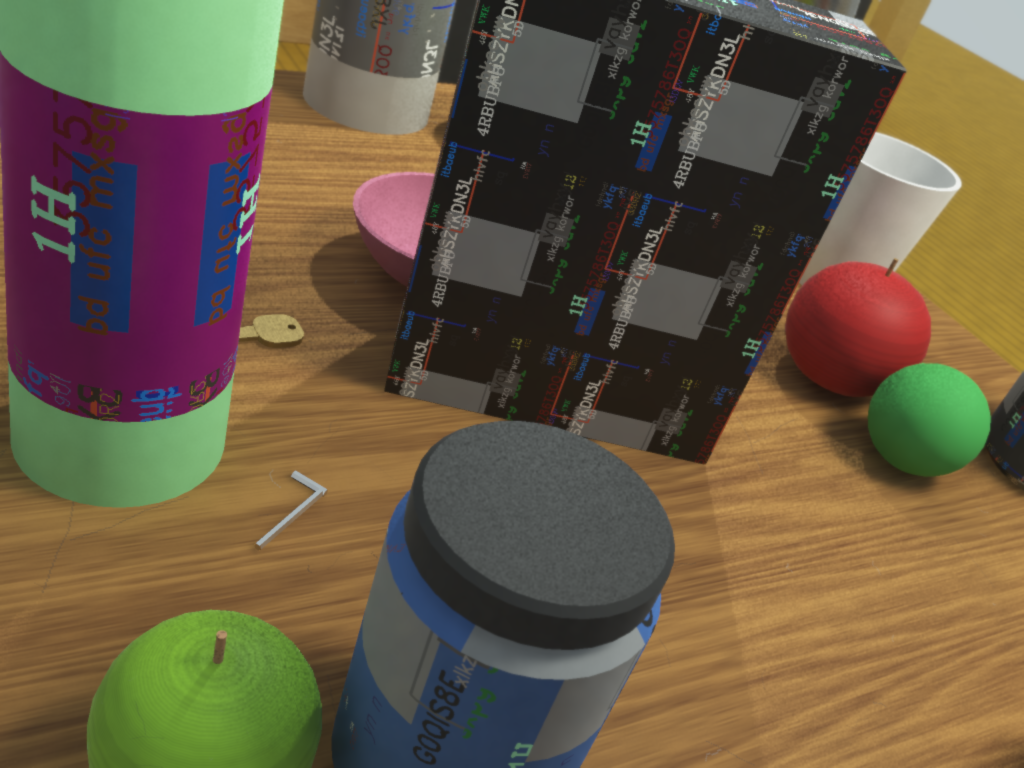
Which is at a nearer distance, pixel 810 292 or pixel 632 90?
pixel 632 90

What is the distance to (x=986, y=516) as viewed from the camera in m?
0.496

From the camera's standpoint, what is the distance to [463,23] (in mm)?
2474

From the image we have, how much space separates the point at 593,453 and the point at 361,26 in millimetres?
446

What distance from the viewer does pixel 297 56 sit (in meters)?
2.557

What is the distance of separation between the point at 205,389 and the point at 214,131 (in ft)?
0.321

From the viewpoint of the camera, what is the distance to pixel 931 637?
413 millimetres

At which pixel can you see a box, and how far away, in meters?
[631, 208], 0.390 meters

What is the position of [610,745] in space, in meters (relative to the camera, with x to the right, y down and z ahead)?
(0.033, 0.119, 0.329)

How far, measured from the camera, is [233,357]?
355 millimetres

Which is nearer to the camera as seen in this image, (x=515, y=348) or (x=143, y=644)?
(x=143, y=644)

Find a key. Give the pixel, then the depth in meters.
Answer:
[273,331], 0.454 meters

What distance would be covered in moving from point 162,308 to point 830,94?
0.244 metres

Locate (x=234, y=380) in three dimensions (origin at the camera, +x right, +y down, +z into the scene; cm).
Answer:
(-11.8, -0.1, 42.4)

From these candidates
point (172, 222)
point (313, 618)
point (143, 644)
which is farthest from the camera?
point (313, 618)

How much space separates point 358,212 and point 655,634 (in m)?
0.256

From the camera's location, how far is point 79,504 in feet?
1.145

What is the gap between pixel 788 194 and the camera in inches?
15.15

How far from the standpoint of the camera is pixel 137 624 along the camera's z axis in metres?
0.317
